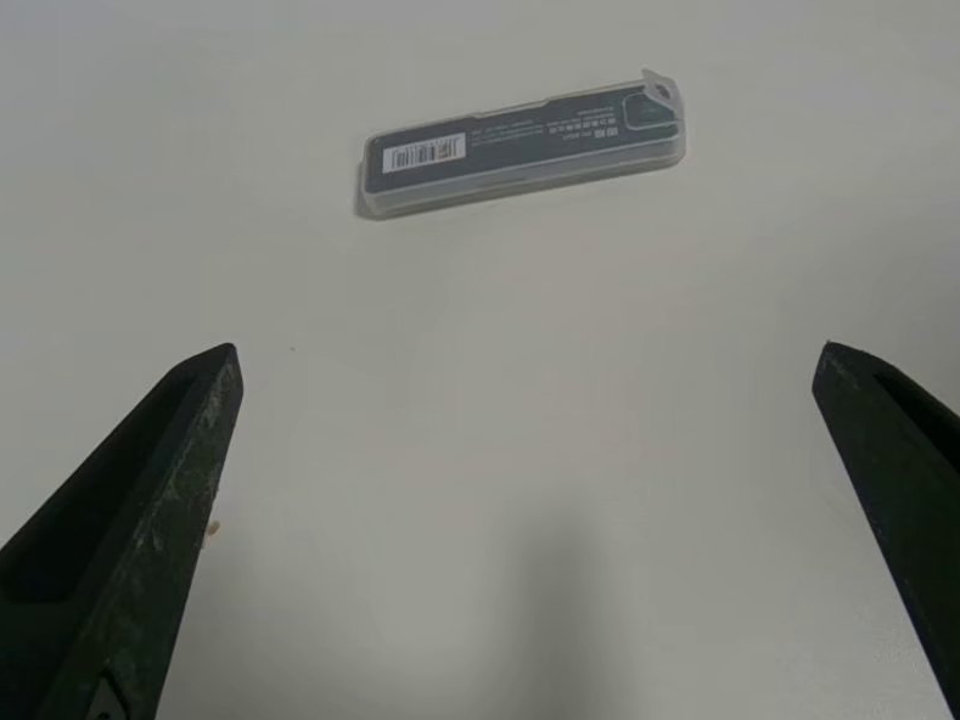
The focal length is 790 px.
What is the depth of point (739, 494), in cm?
23.4
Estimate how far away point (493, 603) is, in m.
0.238
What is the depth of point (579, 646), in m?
0.226
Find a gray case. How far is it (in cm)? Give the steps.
Position in the image: (521, 144)
Edge pixels: (357, 173), (684, 113)
Size in pixels = √((684 − 357)² + (173 − 113)²) = 332 px
Physical size ≈ 12.8 cm
Distance = focal length × physical size ÷ size in pixels = 790 × 12.8 ÷ 332 = 30.5 cm
